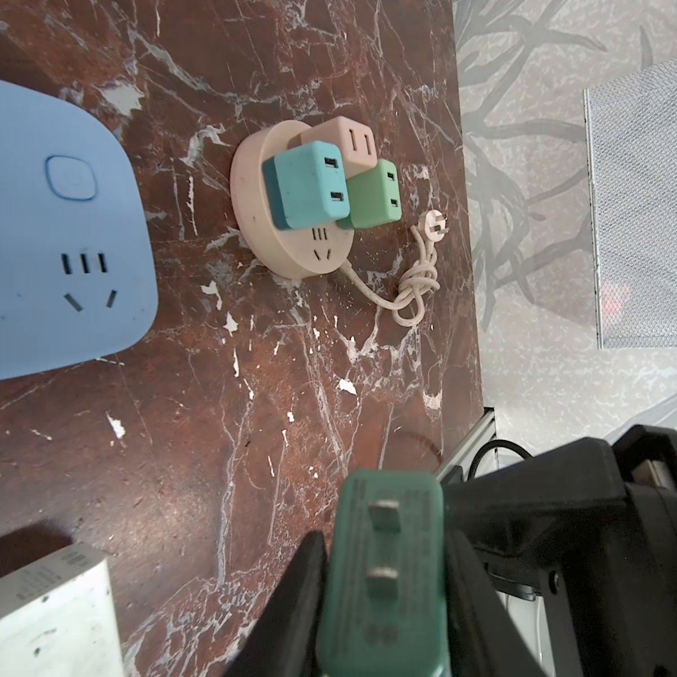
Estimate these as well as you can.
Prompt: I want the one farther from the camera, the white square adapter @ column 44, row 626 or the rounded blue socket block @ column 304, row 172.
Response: It's the rounded blue socket block.

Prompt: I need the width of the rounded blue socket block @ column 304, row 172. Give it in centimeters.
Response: It measures about 5.0 cm.

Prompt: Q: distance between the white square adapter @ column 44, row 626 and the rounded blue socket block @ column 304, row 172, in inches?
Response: roughly 8.6 in

